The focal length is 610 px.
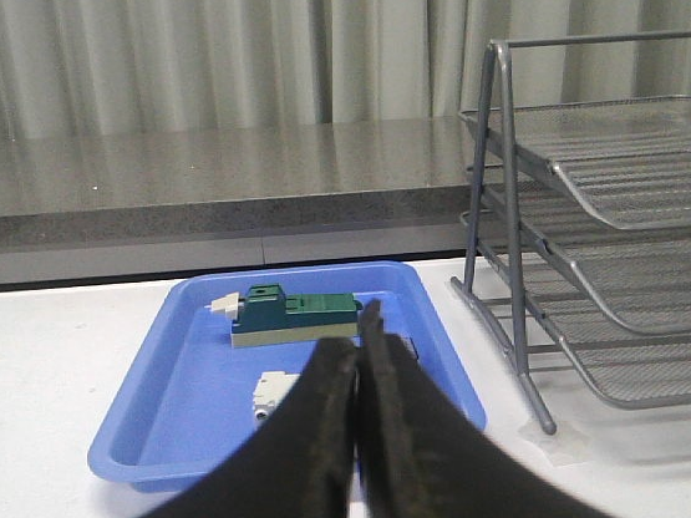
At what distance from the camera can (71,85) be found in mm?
1309

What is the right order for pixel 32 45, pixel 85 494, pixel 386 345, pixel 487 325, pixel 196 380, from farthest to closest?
pixel 32 45
pixel 487 325
pixel 196 380
pixel 85 494
pixel 386 345

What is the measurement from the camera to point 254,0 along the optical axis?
4.066ft

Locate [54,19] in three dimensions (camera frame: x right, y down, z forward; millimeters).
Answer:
(-599, -493, 1256)

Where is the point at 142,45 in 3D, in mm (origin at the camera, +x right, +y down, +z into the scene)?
(-431, -454, 1295)

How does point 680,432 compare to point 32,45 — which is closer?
point 680,432

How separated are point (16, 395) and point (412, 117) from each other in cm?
99.8

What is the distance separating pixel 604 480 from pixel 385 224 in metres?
0.417

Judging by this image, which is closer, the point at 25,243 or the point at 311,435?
the point at 311,435

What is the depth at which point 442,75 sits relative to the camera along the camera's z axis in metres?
1.297

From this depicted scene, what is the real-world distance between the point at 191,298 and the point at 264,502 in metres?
0.608

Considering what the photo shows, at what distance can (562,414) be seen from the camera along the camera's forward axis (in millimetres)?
463

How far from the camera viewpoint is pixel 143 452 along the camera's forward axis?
17.36 inches

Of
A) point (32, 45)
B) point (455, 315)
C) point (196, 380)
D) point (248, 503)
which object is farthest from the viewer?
point (32, 45)

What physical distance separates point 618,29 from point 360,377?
1.434 m

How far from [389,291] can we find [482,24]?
0.823 m

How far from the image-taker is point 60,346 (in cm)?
61.1

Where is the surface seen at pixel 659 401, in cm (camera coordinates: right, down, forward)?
(20.0, 9.0, 39.3)

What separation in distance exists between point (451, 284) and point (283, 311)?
210mm

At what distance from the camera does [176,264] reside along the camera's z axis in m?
0.761

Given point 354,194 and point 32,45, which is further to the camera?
point 32,45

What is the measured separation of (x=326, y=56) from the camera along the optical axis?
129.0cm

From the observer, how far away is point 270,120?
1343 millimetres
